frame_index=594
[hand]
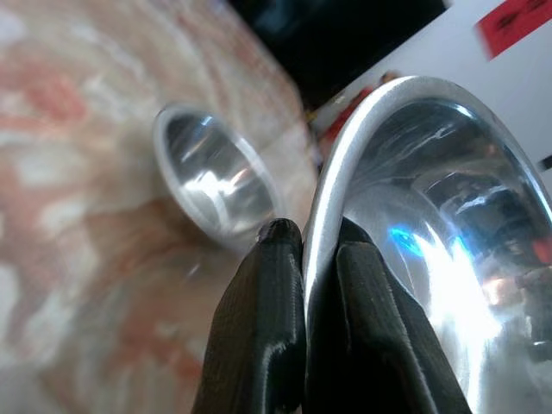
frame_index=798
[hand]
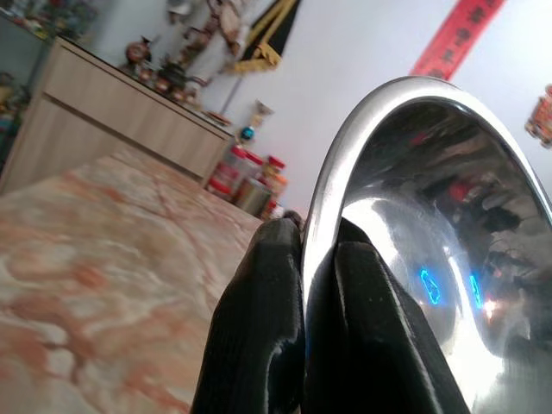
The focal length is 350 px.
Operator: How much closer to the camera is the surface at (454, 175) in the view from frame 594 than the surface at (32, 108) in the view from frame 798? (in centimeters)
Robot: 91.6 centimeters.
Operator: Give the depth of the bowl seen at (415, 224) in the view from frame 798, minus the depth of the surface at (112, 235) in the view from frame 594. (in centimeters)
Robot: -3.7 centimeters.
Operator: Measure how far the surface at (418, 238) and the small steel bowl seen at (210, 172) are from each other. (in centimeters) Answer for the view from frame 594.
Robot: 17.0 centimeters.
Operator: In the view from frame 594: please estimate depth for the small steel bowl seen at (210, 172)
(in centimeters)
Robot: 28.0 centimeters.
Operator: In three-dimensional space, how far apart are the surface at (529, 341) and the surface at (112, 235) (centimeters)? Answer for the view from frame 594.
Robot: 22.3 centimeters.
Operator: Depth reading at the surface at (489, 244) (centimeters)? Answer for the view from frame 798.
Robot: 17.2 centimeters.
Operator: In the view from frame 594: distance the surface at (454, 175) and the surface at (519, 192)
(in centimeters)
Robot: 3.1 centimeters.
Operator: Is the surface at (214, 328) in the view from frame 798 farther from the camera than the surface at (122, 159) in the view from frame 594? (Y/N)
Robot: N.
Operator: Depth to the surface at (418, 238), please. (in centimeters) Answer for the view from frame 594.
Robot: 16.8 centimeters.
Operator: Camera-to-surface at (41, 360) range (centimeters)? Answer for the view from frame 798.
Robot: 30.3 centimeters.
